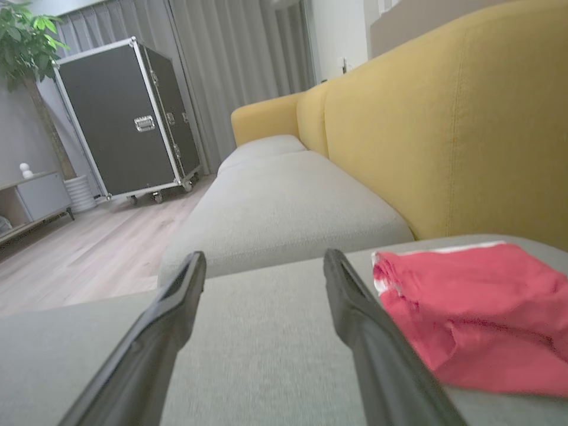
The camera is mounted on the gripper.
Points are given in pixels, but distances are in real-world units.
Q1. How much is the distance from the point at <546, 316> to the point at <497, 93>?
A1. 0.40m.

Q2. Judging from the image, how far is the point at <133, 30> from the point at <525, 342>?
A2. 3.96m.

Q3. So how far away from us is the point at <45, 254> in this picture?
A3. 1.85m.

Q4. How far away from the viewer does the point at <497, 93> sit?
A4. 0.48m.

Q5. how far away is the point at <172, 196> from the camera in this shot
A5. 2.73m.

